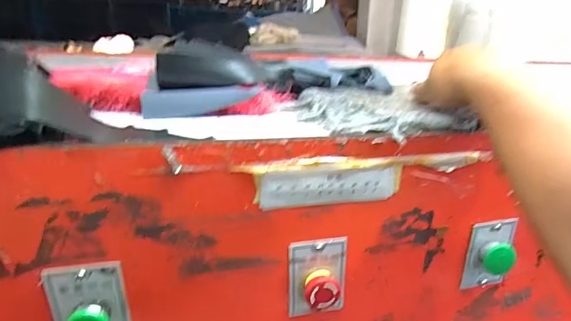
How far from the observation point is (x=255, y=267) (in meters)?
0.420

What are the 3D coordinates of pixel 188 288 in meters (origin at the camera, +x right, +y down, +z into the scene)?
(-0.094, 0.127, 0.420)

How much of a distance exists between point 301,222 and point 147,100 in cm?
19.5

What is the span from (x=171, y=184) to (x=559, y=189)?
0.298 metres

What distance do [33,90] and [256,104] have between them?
0.202 meters

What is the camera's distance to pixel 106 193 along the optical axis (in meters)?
0.364

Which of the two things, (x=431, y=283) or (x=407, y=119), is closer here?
(x=407, y=119)

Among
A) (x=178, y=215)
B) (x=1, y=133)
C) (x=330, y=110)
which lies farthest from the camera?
(x=330, y=110)

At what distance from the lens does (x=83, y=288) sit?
391 millimetres

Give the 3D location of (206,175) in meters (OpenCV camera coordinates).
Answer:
(-0.067, 0.014, 0.374)

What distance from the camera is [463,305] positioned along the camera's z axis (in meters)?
0.493

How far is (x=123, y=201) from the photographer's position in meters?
0.370

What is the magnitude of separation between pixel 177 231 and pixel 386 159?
0.675 ft

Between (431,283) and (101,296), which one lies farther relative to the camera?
(431,283)

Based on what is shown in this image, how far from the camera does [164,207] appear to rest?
0.378 m

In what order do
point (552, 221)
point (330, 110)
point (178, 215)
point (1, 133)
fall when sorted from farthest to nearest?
point (330, 110)
point (178, 215)
point (1, 133)
point (552, 221)

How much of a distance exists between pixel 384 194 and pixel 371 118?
0.256 feet

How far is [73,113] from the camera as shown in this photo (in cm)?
41.2

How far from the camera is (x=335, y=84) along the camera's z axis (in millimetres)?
517

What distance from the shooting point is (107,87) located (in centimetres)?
45.2

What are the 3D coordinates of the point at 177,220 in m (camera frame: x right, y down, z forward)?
(-0.095, 0.054, 0.384)

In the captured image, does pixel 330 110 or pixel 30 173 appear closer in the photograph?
pixel 30 173

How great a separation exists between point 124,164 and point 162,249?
3.45 inches
